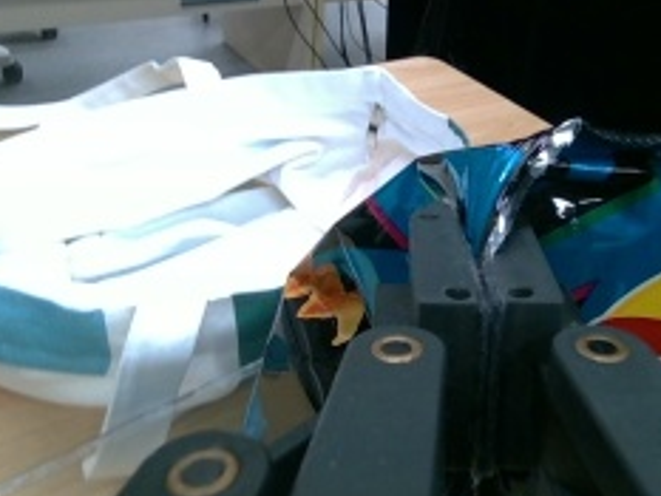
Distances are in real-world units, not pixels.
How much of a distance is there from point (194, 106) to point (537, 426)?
1.275 ft

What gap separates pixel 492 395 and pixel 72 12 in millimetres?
1565

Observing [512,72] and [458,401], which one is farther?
[512,72]

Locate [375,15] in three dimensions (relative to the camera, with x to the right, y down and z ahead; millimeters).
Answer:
(142, -718, 1860)

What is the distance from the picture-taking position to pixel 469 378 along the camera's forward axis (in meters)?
0.082

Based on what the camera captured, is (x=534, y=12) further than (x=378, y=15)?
No

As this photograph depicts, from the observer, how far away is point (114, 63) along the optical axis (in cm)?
197.9

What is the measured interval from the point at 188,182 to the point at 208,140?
0.034 m

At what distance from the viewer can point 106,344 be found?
24.0cm

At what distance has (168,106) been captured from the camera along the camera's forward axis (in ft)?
1.401

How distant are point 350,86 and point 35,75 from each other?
1736 millimetres

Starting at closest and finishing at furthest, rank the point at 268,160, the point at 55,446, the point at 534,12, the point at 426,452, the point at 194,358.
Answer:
the point at 426,452 < the point at 194,358 < the point at 55,446 < the point at 268,160 < the point at 534,12

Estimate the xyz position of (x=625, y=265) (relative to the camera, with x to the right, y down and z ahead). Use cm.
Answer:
(5.8, 0.3, 11.5)

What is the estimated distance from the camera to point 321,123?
0.440 meters

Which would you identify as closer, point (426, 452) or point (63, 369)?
point (426, 452)

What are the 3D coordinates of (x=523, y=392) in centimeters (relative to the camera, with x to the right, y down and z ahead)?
(2.6, 1.9, 8.2)

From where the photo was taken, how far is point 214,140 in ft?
1.432

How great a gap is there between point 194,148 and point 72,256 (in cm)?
10.6

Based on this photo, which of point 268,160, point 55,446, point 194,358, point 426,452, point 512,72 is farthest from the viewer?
point 512,72

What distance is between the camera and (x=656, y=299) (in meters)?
0.116

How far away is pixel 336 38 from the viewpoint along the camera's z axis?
1.805m

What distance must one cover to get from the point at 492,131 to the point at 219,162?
0.295 m

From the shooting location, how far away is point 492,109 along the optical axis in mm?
642
